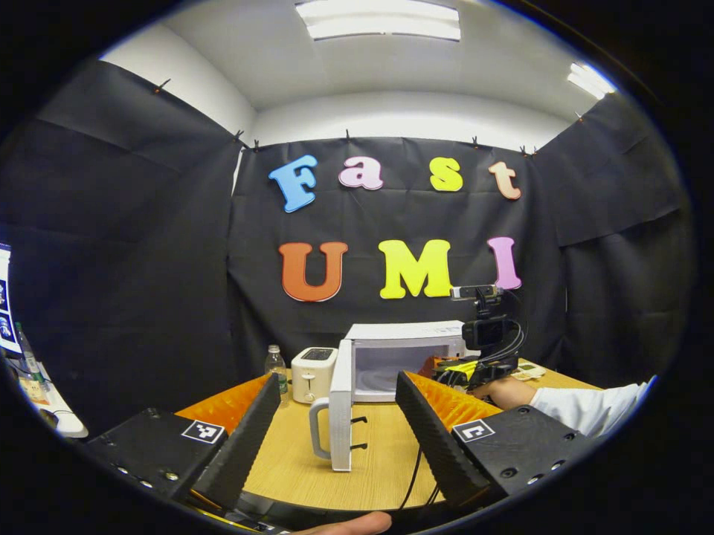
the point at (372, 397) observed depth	56.2 cm.
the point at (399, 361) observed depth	66.0 cm.
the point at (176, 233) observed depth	71.6 cm.
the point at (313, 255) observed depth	104.7 cm.
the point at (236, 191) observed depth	101.9 cm.
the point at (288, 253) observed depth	103.2 cm.
